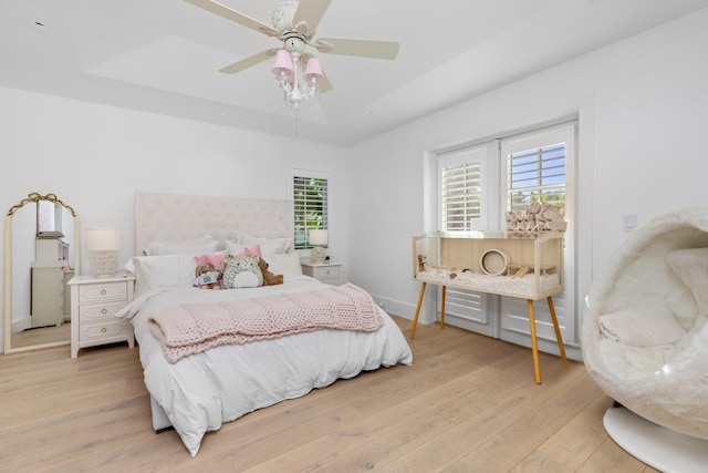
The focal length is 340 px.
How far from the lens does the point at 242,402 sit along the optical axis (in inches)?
81.1

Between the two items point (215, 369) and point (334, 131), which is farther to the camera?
point (334, 131)

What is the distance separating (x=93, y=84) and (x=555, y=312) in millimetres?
4616

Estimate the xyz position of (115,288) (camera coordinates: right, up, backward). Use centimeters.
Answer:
(-223, -49, -321)

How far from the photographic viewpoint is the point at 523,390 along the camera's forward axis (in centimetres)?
238

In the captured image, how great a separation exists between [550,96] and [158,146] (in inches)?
158

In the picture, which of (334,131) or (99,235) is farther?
(334,131)

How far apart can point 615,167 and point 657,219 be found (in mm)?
821

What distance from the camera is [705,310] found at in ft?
6.26

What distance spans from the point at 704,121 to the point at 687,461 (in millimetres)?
1985

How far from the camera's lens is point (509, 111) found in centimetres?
319

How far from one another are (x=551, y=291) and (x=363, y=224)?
2767 mm

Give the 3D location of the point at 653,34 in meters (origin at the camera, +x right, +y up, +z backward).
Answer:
(2.06, 1.39, -2.37)

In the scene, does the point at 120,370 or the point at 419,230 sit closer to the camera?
the point at 120,370

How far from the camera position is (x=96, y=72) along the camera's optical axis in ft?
9.55

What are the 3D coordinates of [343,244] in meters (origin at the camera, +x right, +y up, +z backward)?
(-0.16, -0.12, -5.33)

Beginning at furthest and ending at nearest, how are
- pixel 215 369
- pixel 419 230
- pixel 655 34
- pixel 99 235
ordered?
pixel 419 230 → pixel 99 235 → pixel 655 34 → pixel 215 369

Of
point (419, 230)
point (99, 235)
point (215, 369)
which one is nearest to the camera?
point (215, 369)

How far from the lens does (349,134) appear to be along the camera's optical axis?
15.3ft

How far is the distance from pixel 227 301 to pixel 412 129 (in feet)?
9.75

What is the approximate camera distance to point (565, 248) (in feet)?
9.66

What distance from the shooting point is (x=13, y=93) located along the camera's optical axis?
10.5 ft

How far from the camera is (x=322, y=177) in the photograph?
5.12 metres
